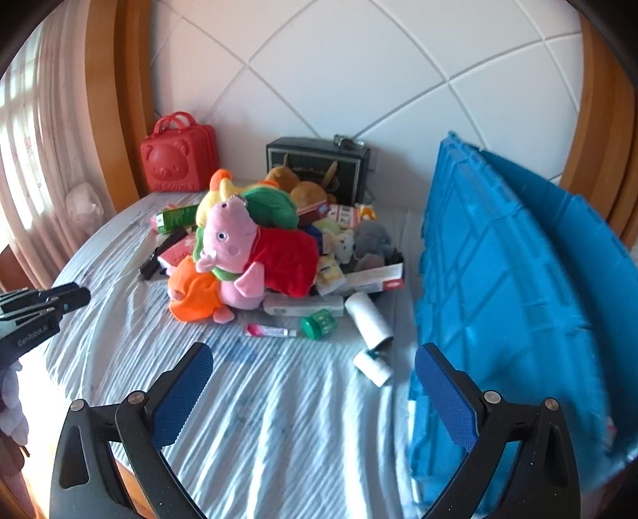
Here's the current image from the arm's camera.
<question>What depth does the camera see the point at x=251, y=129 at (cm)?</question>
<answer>The depth is 68.2 cm.</answer>
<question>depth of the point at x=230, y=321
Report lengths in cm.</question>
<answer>I'd say 40.6 cm.</answer>
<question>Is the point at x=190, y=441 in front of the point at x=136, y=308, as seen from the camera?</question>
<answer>yes</answer>
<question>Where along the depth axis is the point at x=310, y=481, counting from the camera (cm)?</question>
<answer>About 23.1 cm from the camera.</answer>
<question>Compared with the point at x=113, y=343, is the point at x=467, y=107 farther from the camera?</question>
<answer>yes</answer>
